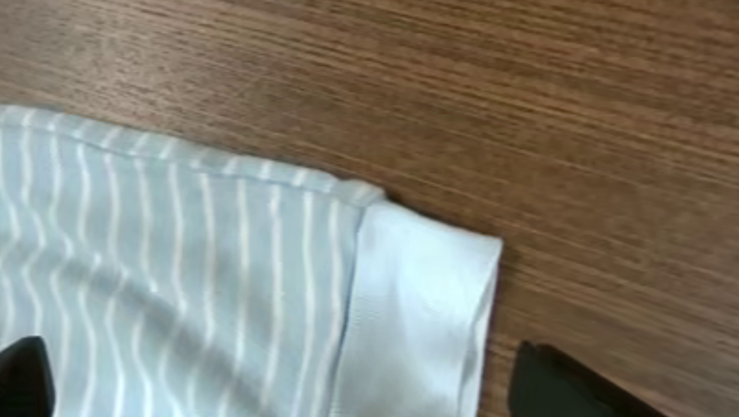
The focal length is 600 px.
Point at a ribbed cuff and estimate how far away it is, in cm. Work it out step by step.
Pixel: (424, 270)
Edge pixels: (343, 338), (482, 357)
Apparent span = sqrt((482 - 343)**2 + (357 - 338)**2) = 140 px
Physical span ~ 3.6 cm
Distance = focal length * physical span / apparent span = 600 * 3.6 / 140 = 15.4 cm
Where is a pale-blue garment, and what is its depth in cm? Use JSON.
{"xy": [253, 307], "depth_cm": 16.9}
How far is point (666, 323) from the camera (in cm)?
14.3
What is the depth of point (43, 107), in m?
0.19
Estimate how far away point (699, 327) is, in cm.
14.2
